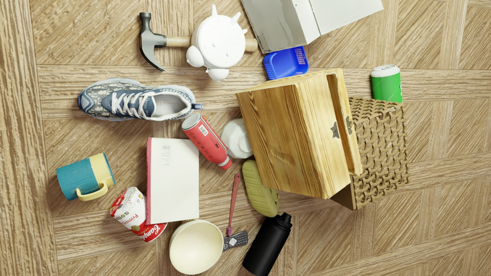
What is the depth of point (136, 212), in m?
0.833
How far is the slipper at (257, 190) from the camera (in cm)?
103.1
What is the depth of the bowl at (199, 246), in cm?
96.3
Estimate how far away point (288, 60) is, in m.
0.957
